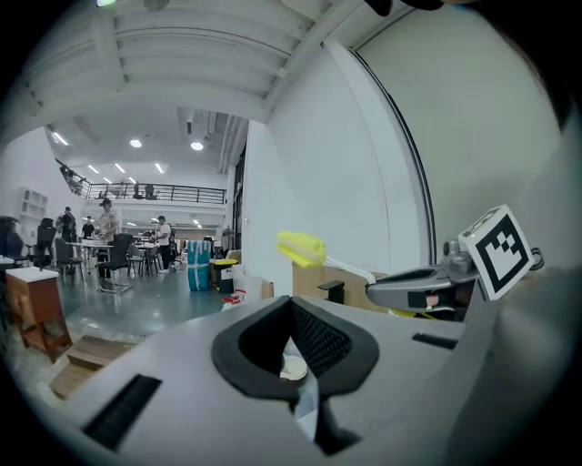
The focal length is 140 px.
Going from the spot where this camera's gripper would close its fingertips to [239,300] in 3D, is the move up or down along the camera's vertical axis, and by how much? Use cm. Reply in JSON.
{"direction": "down", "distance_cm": 51.4}

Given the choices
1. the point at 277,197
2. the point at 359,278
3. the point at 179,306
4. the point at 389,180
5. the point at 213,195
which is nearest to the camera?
the point at 389,180

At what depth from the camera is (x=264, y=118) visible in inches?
60.81

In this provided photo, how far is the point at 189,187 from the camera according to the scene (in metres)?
5.835

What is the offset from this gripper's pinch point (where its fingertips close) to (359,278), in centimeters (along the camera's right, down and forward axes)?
(24.9, 12.4, 34.9)

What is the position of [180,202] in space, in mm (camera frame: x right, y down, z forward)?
(-5317, -1382, 5539)

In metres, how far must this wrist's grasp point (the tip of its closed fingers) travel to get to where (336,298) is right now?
0.399

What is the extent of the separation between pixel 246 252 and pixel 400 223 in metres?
2.142

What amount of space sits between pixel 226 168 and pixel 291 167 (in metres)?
7.533

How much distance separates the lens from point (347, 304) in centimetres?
48.8

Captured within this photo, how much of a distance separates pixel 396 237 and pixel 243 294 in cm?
112.8

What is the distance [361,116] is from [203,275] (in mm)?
3044

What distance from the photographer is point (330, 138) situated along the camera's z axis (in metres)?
0.651

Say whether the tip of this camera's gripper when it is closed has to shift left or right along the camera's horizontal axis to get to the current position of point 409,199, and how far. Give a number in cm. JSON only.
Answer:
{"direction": "right", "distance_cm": 35.4}

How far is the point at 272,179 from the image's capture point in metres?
1.356

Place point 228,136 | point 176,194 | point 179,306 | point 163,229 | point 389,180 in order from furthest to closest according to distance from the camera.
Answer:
point 176,194 → point 228,136 → point 163,229 → point 179,306 → point 389,180

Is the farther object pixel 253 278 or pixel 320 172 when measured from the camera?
pixel 253 278

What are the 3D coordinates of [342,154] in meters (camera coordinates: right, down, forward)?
(0.251, -0.369, 0.585)

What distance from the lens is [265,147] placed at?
65.38 inches

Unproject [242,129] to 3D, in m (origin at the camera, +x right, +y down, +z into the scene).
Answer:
(-1.836, -3.902, 4.407)

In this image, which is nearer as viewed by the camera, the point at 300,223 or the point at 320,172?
the point at 320,172

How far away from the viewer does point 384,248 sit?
41.0cm

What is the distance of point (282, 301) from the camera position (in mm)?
105

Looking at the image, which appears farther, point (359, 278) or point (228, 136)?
point (228, 136)

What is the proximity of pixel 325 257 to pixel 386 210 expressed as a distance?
35.1cm

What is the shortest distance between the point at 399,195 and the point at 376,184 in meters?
0.102

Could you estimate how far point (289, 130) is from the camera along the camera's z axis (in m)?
1.074
